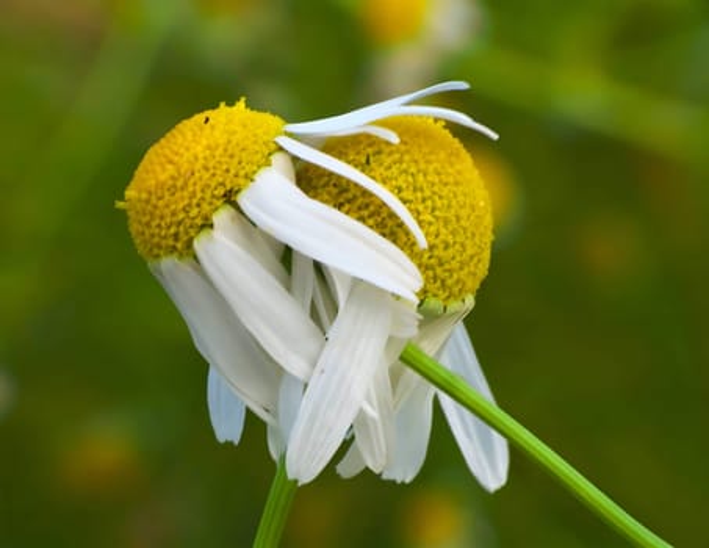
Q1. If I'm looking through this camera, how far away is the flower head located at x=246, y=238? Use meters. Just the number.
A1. 0.081

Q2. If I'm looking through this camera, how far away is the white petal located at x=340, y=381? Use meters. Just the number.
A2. 0.079

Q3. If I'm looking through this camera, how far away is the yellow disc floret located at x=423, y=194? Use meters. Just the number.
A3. 0.081

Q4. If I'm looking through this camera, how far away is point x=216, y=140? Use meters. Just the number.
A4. 0.082

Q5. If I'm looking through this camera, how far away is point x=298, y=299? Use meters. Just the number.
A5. 0.081

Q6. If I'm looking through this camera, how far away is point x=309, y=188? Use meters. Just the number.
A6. 0.082

